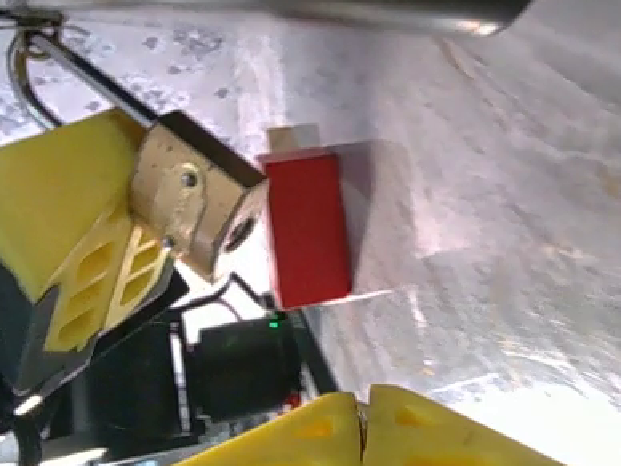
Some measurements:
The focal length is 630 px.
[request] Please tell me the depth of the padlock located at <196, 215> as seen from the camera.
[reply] Somewhere near 131 millimeters.
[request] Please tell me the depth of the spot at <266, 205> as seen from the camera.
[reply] Somewhere near 242 millimeters.
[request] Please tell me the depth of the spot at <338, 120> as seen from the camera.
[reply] Somewhere near 234 millimeters.
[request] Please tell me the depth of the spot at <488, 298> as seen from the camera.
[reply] Somewhere near 131 millimeters.
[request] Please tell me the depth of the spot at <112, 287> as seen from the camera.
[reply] Somewhere near 154 millimeters.
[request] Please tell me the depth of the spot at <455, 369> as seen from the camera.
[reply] Somewhere near 157 millimeters.
